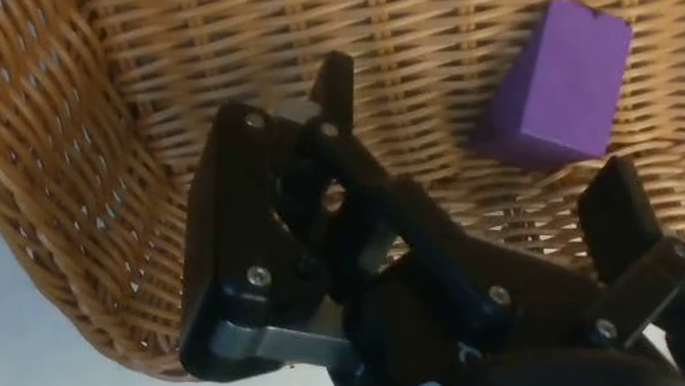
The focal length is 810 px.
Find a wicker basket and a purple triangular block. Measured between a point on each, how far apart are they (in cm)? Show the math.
Wicker basket: at (83, 178), depth ≈ 25.1 cm
Purple triangular block: at (559, 84), depth ≈ 24.9 cm
Gap in the image plane ≈ 14.8 cm
Depth gap = 25.1 - 24.9 = 0.2 cm
Total distance = √(gap in the image plane² + depth gap²) = √(14.8² + 0.2²) = 14.8 cm
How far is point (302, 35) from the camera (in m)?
0.255
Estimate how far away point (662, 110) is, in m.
0.276
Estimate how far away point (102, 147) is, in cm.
25.8
